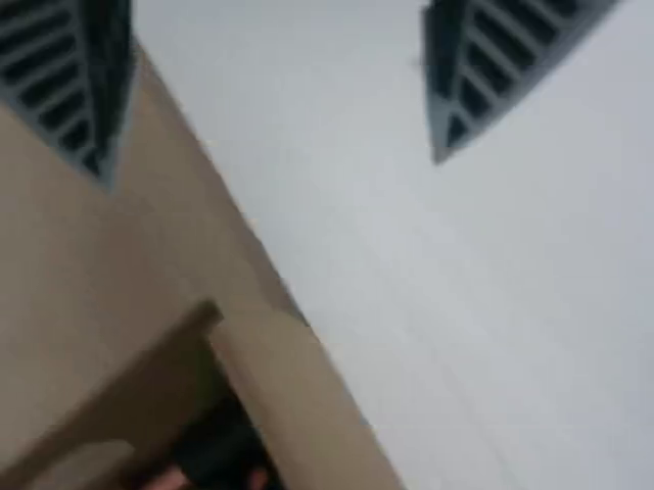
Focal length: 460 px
How far is the spot at pixel (410, 436) away from the spot at pixel (385, 330) (mm)?
68 mm
What's the distance to the spot at pixel (186, 63) from the camera position (mm)?
247 mm
Between the spot at pixel (327, 80) and the spot at pixel (464, 320), what's the distance (mm)?
168 mm
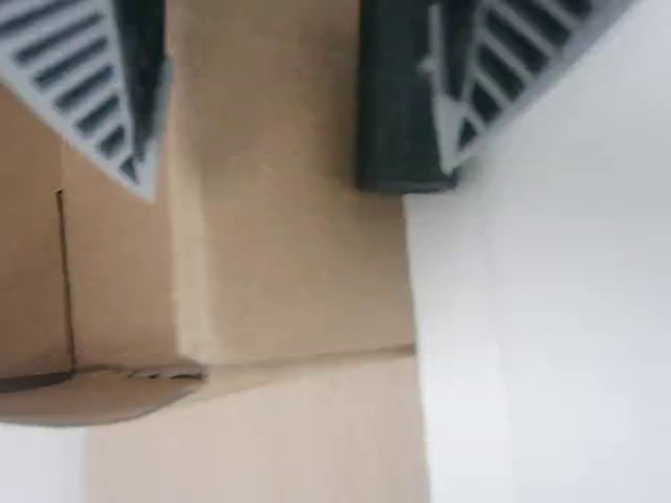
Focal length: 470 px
What's the distance to the spot at pixel (96, 222) from the camera position (mm)?
148 mm
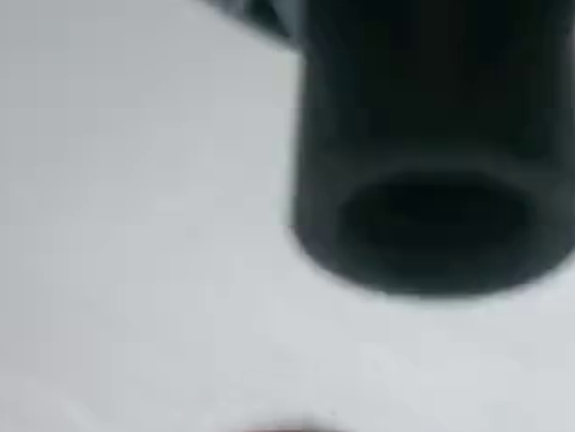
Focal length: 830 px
What's the distance to the spot at pixel (478, 8) from the camera position (mm)?
79 mm
